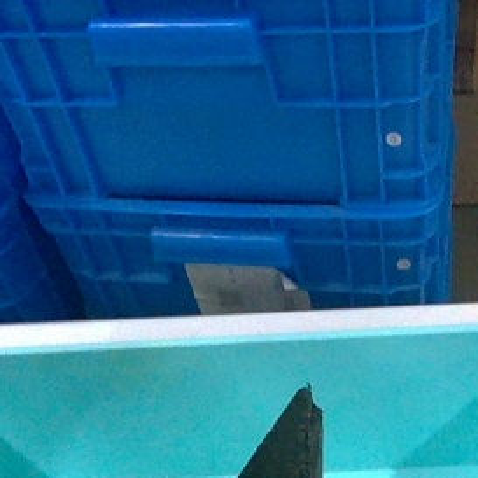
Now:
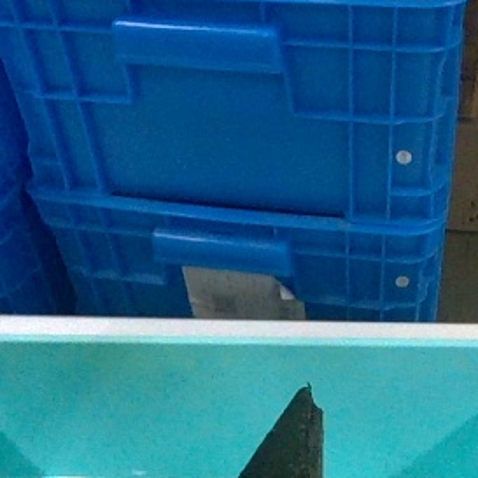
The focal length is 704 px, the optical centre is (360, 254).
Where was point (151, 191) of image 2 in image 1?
[145, 191]
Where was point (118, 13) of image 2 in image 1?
[93, 15]
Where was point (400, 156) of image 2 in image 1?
[389, 139]
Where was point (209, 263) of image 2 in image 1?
[209, 259]
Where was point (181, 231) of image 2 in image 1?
[178, 229]
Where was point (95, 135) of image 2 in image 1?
[84, 139]
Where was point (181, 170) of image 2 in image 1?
[172, 168]
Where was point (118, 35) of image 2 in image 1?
[94, 38]
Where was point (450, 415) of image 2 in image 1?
[449, 401]
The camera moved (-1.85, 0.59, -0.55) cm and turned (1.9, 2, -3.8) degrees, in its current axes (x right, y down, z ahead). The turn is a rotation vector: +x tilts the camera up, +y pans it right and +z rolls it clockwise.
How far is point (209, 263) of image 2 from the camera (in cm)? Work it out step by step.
Match in image 1: (209, 259)
Lens distortion: small
With the camera's turn undone = (209, 259) rotated by (-1.9, -2, 3.8) degrees = (182, 272)
Shift in x = 182 - 209 = -27 px
Pixels from centre = 182 - 360 = -178 px
Depth = (focal length * move right - pixels from centre * move ahead) / shift = (704 * (-1.85) - (-178) * (-0.55)) / (-27) = (-1302.4 - 97.9) / (-27) = -1400.3 / (-27) = 51.9 cm
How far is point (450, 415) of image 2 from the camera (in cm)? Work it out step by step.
Match in image 1: (449, 401)
Lens distortion: small
With the camera's turn undone = (449, 401) rotated by (-1.9, -2, 3.8) degrees = (414, 430)
Shift in x = 414 - 450 = -36 px
Pixels from centre = 414 - 360 = 54 px
Depth = (focal length * move right - pixels from centre * move ahead) / shift = (704 * (-1.85) - 54 * (-0.55)) / (-36) = (-1302.4 - (-29.7)) / (-36) = -1272.7 / (-36) = 35.4 cm
